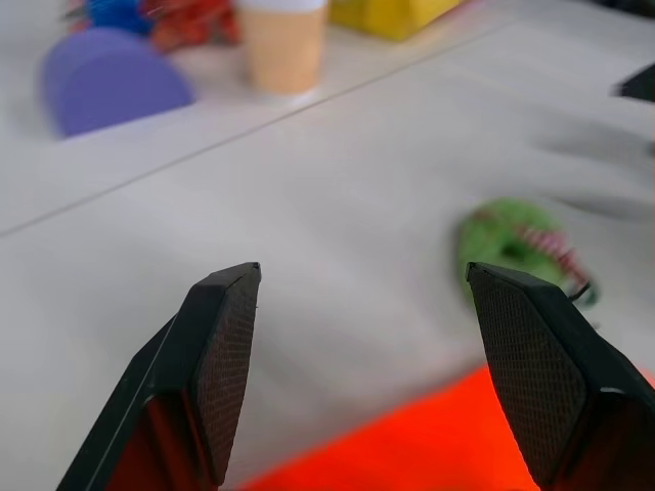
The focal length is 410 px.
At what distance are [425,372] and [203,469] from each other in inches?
4.56

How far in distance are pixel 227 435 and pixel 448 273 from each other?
0.517ft

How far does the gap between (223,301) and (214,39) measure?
1.212 ft

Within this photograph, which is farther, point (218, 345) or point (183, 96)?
point (183, 96)

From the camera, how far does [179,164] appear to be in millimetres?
258

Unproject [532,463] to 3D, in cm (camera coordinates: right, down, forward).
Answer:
(3.7, 4.0, 7.2)

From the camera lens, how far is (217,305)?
74 millimetres

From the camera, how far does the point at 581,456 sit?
0.06m

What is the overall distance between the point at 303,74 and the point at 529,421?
0.31 m

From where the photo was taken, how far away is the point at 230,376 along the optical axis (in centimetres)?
7.5

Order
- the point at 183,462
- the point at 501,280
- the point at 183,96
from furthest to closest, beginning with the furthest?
the point at 183,96, the point at 501,280, the point at 183,462

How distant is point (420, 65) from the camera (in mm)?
394

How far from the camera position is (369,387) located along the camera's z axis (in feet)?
0.52

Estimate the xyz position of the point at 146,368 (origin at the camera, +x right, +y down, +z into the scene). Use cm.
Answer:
(-2.8, 1.9, 6.3)

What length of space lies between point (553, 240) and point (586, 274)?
31 mm

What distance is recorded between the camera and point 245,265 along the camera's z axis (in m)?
0.10

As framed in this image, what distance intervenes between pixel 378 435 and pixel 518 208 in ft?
0.49

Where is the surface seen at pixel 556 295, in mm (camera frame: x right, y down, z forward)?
(43, 9, 76)

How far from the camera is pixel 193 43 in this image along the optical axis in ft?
1.20

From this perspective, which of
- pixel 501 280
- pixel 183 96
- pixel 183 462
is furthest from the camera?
pixel 183 96

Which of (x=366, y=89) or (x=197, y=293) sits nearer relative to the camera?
(x=197, y=293)

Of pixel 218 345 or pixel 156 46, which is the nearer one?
pixel 218 345

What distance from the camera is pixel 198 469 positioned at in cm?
6.6
